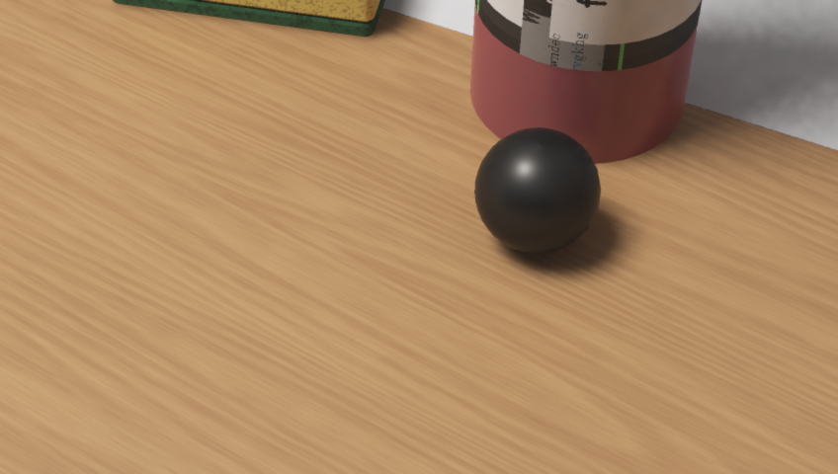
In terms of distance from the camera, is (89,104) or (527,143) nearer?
(527,143)

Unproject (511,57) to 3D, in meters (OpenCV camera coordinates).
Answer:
(0.030, -0.059, 0.563)

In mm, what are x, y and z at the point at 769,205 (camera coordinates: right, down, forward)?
(116, -10, 568)

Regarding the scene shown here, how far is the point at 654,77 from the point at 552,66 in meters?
0.035

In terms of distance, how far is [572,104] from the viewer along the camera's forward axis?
1.847 ft

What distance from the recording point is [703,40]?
2.072ft

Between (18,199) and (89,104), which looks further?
(89,104)

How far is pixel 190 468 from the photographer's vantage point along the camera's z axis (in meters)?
0.484

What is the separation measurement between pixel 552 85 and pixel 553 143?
0.126 ft

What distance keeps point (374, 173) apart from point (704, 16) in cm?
15.2

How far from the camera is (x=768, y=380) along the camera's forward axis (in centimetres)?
51.2

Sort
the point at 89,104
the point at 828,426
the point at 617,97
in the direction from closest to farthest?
the point at 828,426
the point at 617,97
the point at 89,104

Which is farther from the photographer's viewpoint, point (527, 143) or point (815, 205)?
point (815, 205)

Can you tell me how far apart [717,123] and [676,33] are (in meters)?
0.054

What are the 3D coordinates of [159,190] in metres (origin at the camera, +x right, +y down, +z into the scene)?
(-0.086, -0.016, 0.567)

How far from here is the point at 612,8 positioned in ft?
1.757

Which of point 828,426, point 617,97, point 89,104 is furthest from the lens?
point 89,104

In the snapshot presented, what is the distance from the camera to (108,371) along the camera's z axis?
20.04 inches

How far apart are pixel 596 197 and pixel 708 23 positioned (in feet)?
0.450

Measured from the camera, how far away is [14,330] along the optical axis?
1.707 feet

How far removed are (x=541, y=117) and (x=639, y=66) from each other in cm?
3.8

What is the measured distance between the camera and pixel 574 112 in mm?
565

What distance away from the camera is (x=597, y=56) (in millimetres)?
549
